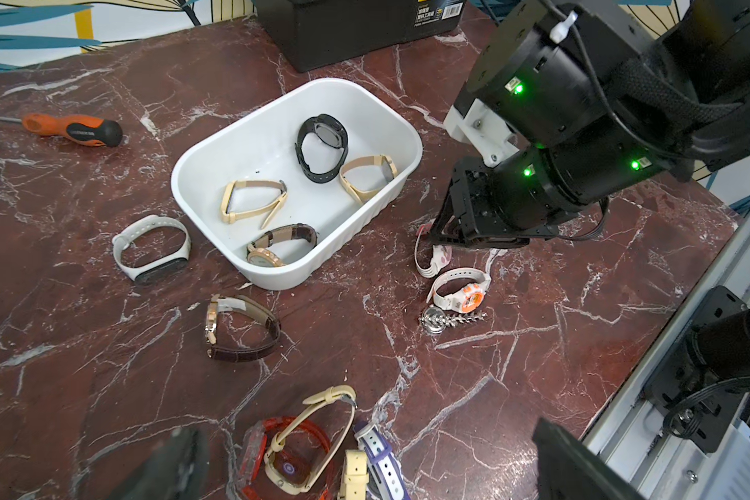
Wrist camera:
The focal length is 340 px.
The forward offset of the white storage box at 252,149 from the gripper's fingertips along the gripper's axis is 334 mm.
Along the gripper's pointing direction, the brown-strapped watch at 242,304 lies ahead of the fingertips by 198 mm.
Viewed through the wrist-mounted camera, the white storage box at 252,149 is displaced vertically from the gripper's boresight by 2 mm up.
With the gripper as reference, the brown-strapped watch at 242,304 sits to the left.
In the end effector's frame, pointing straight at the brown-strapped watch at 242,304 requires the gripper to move down.
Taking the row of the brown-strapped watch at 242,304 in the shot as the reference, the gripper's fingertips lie below it.
